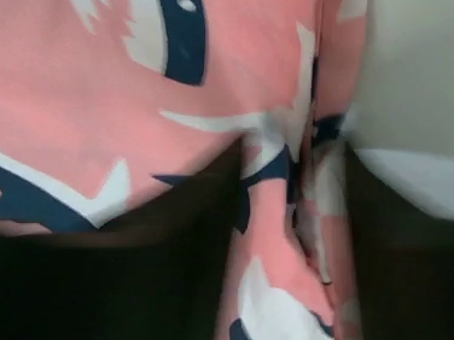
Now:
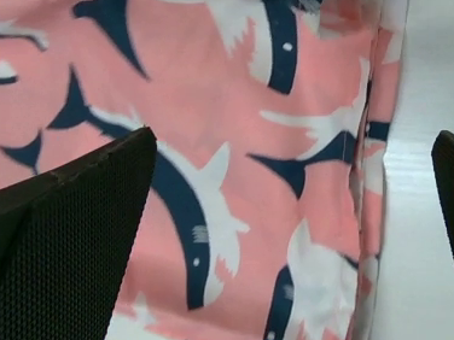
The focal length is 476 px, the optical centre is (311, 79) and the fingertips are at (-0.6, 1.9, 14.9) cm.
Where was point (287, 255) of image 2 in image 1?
[239, 307]
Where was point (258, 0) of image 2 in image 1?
out of view
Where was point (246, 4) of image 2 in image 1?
out of view
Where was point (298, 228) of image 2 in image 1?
[248, 271]
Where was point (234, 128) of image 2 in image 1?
[128, 138]
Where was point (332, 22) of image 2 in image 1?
out of view
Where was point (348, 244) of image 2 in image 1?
[314, 300]
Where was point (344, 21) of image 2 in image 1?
out of view
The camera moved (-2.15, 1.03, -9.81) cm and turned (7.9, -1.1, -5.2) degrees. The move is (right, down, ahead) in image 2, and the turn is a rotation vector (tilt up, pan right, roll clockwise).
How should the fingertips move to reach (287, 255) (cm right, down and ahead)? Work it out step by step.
Match in image 1: (239, 307)
Lens distortion: small
With the camera's turn undone = (239, 307) rotated by (-7.9, 1.1, 5.2) degrees = (218, 385)
Disparity in y = 385 − 255 = 130 px
Pixels from centre = 385 − 79 = 306 px
Depth = (focal length × move down − pixels from centre × move ahead) / disparity = (476 × 1.03 − 306 × (-9.81)) / 130 = (490.28 − (-3001.86)) / 130 = 3492.14 / 130 = 26.9 cm
Right of the camera = (x − centre x) × depth / focal length = (287 − 311) × 26.9 / 476 = -1.4 cm
Down from the camera = (y − centre y) × depth / focal length = (255 − 79) × 26.9 / 476 = 9.9 cm
Offset = (right, down, depth) − fingertips = (-1.4, 9.9, 26.9) − (-0.6, 1.9, 14.9) = (-0.8, 8.0, 12.0) cm
Between the fingers? no
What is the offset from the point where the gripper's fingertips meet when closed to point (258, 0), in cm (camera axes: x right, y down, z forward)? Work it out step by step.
Match in image 1: out of view, so can't triangulate
Depth ≈ 22.8 cm
Right of the camera = (x − centre x) × depth / focal length = (258 − 311) × 22.8 / 476 = -2.5 cm
Down from the camera = (y − centre y) × depth / focal length = (0 − 79) × 22.8 / 476 = -3.8 cm
Offset = (right, down, depth) − fingertips = (-2.5, -3.8, 22.8) − (-0.6, 1.9, 14.9) = (-1.9, -5.7, 7.9) cm
Between the fingers? no
